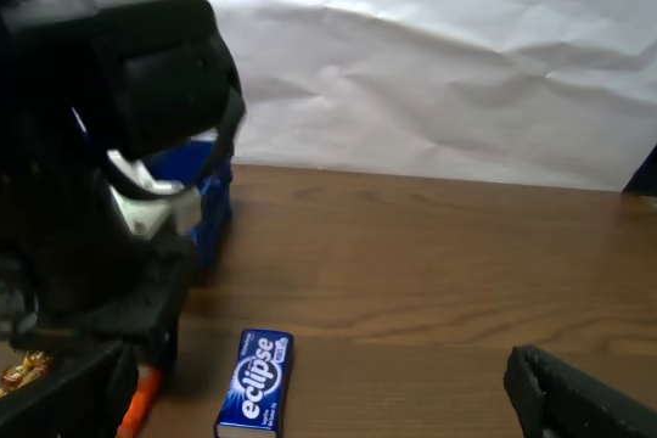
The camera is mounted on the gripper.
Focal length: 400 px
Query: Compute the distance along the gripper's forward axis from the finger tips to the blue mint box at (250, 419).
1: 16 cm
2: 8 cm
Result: 2
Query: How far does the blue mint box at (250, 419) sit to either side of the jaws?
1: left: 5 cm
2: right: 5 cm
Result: 1
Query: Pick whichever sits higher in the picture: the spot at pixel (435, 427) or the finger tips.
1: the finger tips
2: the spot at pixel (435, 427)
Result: 1
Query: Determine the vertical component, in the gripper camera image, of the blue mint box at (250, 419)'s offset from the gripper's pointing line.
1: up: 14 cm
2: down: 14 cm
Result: 2
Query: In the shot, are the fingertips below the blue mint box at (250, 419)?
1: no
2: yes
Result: 1
